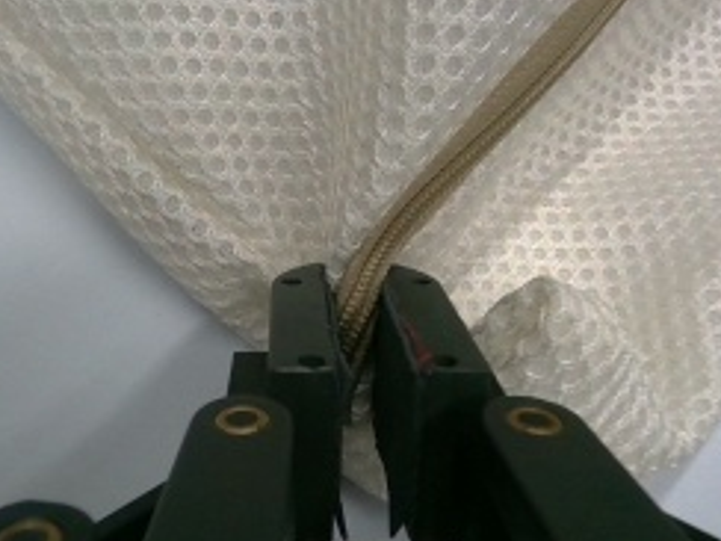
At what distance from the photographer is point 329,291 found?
96 mm

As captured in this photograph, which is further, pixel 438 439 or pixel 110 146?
pixel 110 146

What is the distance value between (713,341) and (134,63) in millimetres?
110

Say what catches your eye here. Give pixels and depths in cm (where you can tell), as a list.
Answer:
- mesh (252, 99)
- zipper (486, 143): 10.5 cm

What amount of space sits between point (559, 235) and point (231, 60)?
2.59 inches

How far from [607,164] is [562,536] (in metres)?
0.10

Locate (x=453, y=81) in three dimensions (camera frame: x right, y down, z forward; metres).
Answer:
(0.013, -0.028, 0.097)

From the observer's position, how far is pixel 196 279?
10.1 centimetres

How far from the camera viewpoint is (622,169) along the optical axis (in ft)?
0.44

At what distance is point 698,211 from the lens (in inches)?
5.16

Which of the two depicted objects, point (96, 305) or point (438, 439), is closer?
point (438, 439)

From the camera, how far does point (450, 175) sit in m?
0.10

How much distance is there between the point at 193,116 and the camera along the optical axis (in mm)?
105

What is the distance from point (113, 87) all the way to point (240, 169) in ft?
0.08

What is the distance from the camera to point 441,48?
0.09 m

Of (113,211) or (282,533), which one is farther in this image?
(113,211)

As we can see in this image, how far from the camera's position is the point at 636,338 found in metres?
0.12

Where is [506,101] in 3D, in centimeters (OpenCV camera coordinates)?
(2.3, -2.7, 10.6)
